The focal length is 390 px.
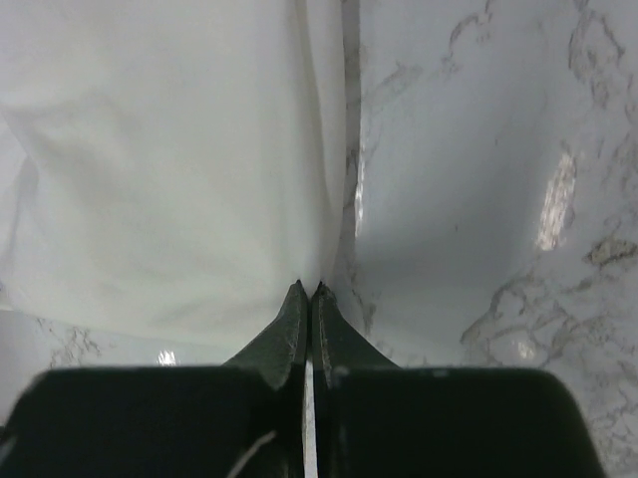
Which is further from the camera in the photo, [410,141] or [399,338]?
[399,338]

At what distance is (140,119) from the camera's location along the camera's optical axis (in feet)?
0.519

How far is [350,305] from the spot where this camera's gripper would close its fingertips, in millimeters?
15

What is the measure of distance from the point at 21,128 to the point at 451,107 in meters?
0.196

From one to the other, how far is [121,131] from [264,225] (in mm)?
76

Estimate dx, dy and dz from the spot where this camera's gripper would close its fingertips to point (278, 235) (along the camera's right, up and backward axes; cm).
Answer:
(-1.3, 2.2, 0.0)

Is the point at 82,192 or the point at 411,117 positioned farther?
the point at 82,192

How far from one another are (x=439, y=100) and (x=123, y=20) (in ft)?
0.399

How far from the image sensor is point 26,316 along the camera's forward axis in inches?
10.19

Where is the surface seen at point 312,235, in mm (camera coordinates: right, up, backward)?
(-2, 2, -141)

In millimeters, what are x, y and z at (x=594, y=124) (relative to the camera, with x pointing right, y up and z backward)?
(73, 30, -101)

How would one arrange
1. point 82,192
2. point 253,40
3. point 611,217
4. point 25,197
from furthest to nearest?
point 25,197, point 82,192, point 253,40, point 611,217

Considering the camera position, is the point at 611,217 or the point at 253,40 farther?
the point at 253,40

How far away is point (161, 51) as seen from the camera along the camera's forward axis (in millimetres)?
144

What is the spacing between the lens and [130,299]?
0.197 metres

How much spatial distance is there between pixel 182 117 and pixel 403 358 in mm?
126

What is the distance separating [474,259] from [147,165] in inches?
5.28

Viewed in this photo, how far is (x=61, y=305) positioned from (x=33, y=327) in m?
0.058

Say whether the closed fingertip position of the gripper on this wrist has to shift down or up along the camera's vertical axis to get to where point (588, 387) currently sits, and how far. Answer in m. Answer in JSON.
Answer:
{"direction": "down", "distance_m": 0.027}

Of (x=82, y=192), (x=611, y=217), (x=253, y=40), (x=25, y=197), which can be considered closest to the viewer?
(x=611, y=217)

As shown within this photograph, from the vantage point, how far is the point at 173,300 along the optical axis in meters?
0.183

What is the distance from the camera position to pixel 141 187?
0.555ft

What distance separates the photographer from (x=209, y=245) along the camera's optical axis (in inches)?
6.44

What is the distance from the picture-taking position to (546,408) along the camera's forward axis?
3.1 centimetres

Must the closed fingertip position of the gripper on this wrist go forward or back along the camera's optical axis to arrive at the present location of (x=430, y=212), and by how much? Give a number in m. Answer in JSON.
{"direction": "back", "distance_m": 0.022}

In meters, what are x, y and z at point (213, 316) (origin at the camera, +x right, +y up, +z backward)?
(-0.047, -0.035, -0.176)

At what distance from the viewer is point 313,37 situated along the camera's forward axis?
0.400 feet
